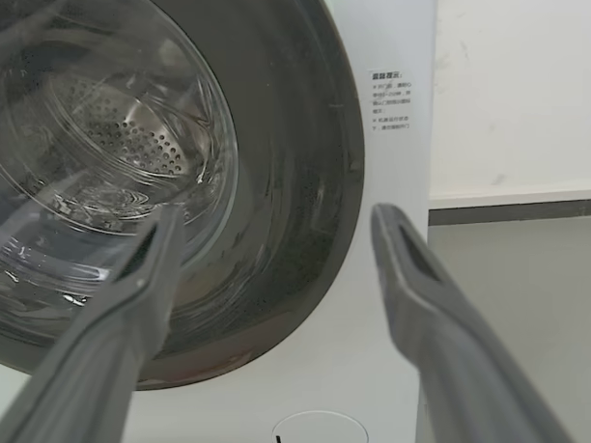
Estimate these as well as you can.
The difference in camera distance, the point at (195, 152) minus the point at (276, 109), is 9.6 cm.
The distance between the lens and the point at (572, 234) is 102.3 cm.
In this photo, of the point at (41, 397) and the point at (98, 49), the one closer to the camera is the point at (41, 397).
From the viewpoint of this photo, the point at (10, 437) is 6.6 cm away.
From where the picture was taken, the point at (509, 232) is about 105.7 cm away.
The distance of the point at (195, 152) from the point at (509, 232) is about 83.5 cm.
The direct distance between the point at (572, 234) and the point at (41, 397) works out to 113.3 cm.
